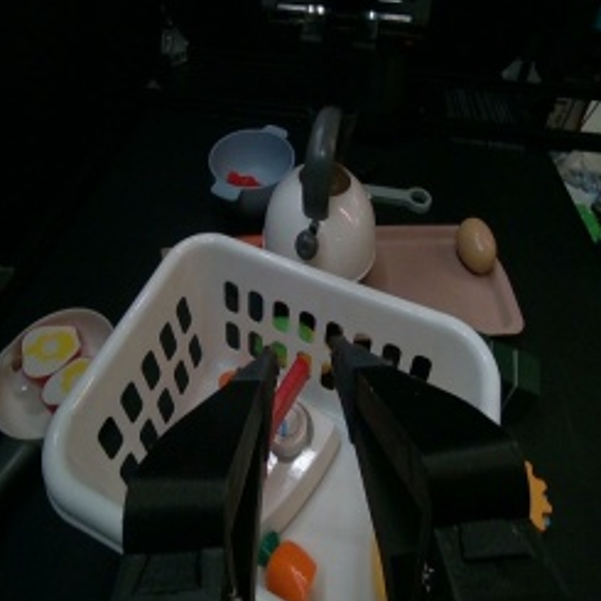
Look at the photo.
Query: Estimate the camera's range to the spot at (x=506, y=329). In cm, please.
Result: 44.8 centimeters
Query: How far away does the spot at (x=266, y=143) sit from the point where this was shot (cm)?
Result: 61.6 centimeters
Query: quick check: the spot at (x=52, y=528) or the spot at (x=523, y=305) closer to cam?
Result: the spot at (x=52, y=528)
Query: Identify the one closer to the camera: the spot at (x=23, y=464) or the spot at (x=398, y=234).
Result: the spot at (x=23, y=464)
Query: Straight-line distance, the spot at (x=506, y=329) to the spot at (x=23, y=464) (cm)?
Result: 50.8 centimeters
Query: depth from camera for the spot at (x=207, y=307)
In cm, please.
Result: 37.9 centimeters
